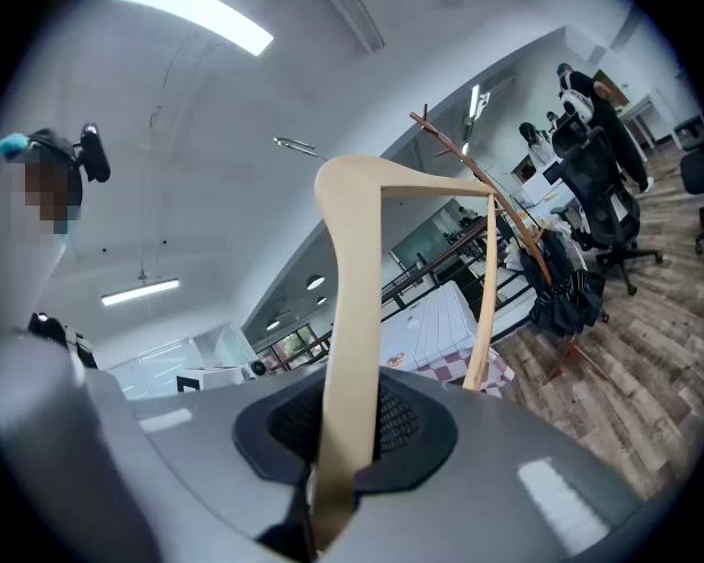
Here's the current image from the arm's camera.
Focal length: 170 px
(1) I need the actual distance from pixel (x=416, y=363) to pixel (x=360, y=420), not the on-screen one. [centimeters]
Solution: 74 centimeters.
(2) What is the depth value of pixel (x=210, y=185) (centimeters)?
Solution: 178 centimeters.
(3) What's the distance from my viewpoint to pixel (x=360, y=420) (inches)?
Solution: 3 inches.
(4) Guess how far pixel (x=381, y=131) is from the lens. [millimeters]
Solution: 1463 millimeters.
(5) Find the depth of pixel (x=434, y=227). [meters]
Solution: 5.96 meters.
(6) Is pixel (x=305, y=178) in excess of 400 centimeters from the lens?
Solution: No.
